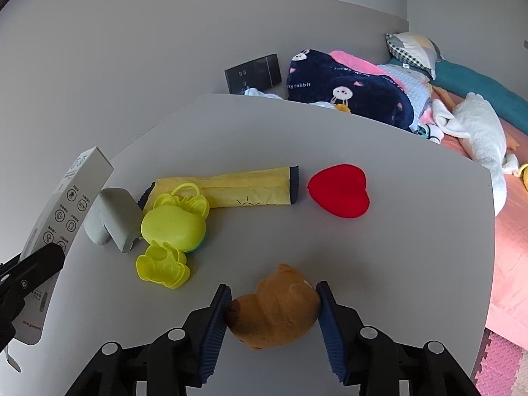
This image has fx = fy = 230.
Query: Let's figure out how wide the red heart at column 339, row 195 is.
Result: 4.3 centimeters
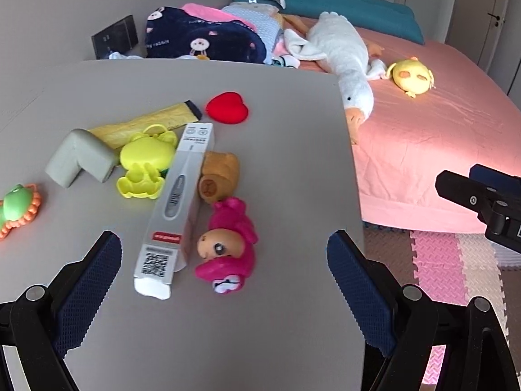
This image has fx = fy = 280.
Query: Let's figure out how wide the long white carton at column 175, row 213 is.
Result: 3.0 centimeters
